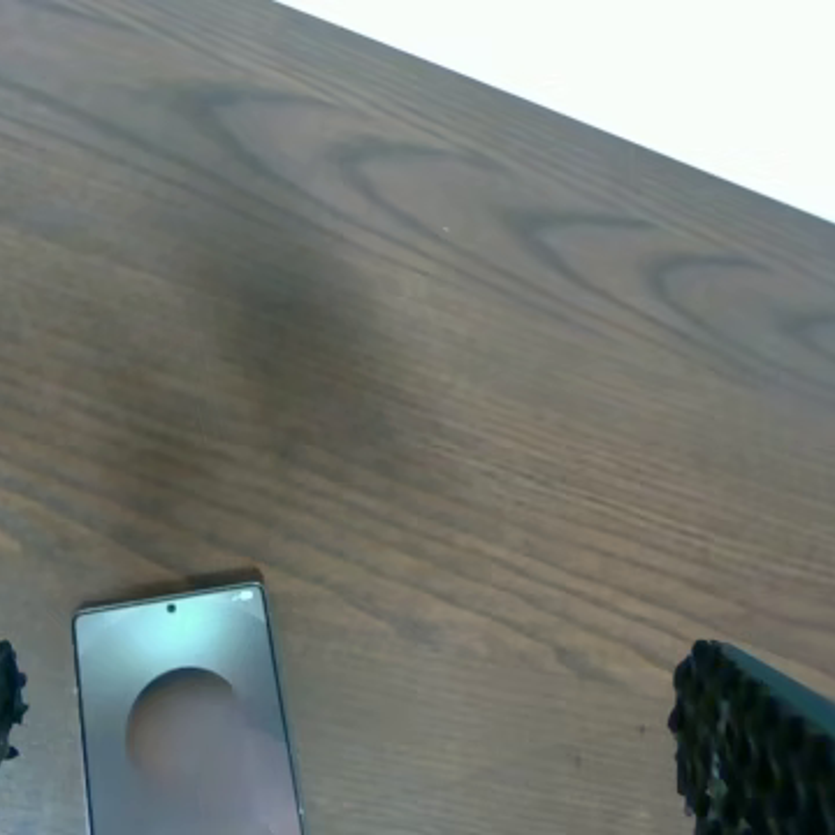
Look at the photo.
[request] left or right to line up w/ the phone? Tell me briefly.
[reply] It's left for the phone.
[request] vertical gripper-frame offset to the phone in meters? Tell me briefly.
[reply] 0.171 metres down in the wrist view.
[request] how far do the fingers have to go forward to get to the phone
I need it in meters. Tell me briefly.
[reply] 0.125 metres in the pointing direction.
